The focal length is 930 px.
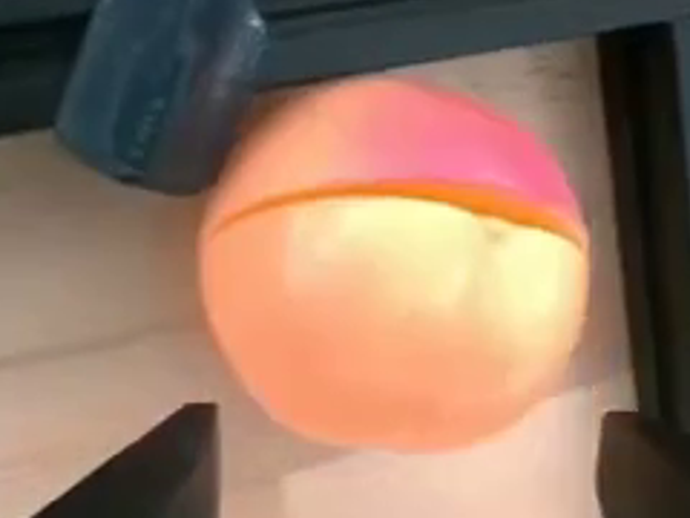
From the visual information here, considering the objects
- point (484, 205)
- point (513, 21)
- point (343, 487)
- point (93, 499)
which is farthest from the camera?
point (343, 487)

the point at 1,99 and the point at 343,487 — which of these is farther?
the point at 343,487

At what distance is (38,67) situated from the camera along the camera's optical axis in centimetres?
12.2

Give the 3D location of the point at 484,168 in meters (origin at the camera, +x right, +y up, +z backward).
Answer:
(0.017, 0.011, -0.116)

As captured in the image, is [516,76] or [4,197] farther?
[516,76]

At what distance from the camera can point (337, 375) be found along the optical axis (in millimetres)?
116

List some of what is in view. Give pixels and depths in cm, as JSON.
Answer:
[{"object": "peach-orange ball", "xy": [395, 303], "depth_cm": 11.2}, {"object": "grey bar", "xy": [179, 38], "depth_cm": 11.4}]

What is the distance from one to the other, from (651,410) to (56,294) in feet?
0.36

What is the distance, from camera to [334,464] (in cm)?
16.4

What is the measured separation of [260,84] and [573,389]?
88 mm

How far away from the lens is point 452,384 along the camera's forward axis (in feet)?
0.38

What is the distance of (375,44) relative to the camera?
0.13 m

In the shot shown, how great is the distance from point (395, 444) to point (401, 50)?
55 millimetres

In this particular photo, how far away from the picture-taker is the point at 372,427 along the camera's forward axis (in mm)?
120

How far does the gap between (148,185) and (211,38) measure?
2.0cm

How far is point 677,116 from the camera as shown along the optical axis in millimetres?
154

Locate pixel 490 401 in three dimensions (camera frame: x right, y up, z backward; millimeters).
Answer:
(18, -18, -119)

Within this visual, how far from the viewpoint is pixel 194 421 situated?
0.10 metres
